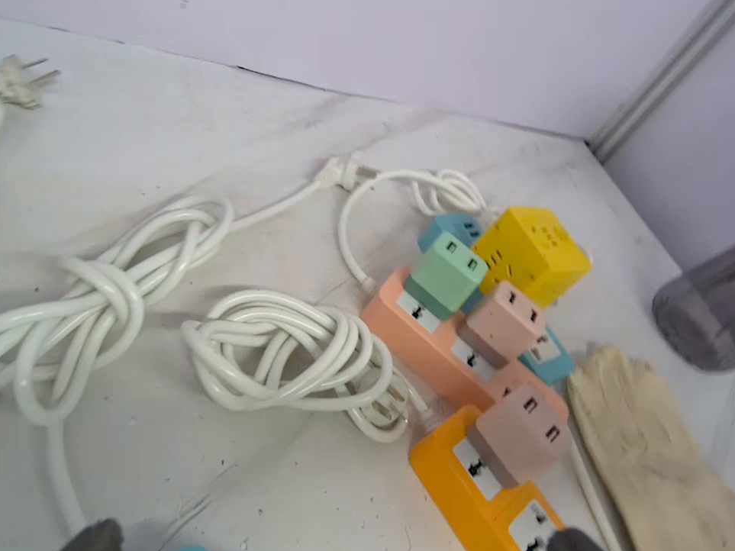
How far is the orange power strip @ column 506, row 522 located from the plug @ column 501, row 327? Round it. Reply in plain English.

Around 4 inches.

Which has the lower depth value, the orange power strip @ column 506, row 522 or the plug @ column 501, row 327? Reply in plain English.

Should be the orange power strip.

